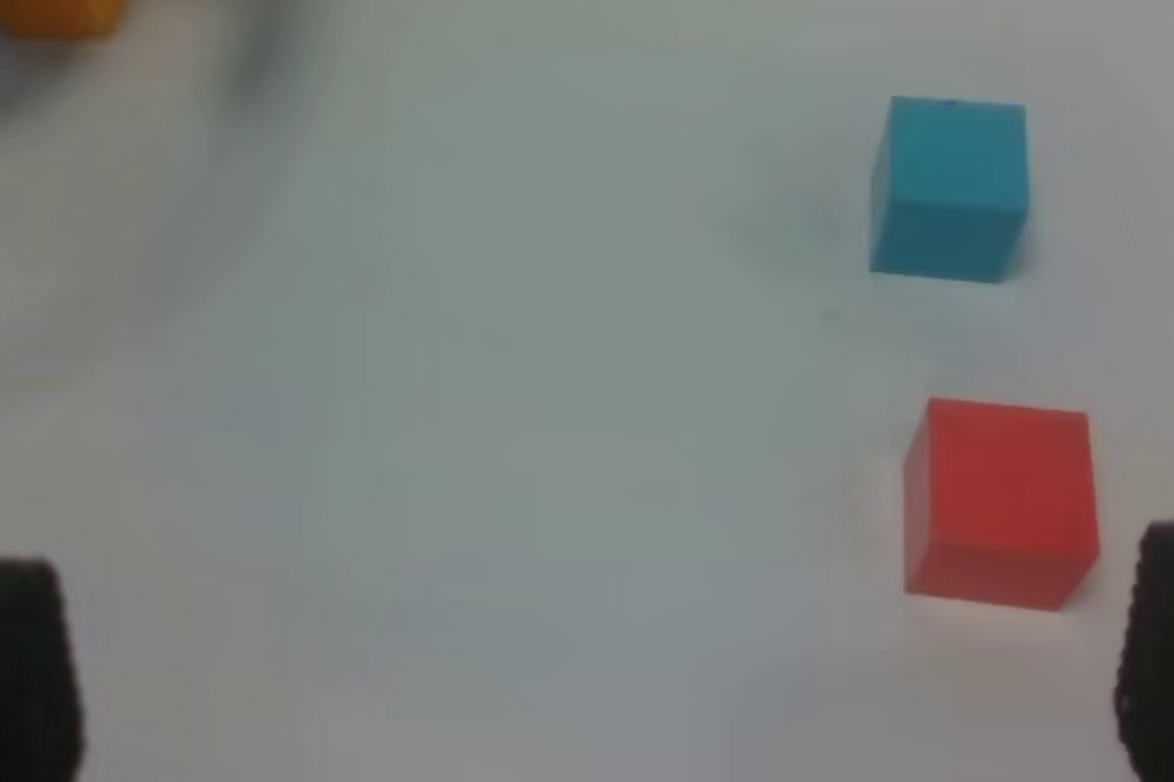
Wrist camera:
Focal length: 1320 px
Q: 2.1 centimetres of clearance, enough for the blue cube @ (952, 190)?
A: No.
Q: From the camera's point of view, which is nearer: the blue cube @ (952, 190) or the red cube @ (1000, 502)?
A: Closer: the red cube
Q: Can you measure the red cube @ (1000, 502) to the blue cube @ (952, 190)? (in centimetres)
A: Around 10.1 centimetres, point to point.
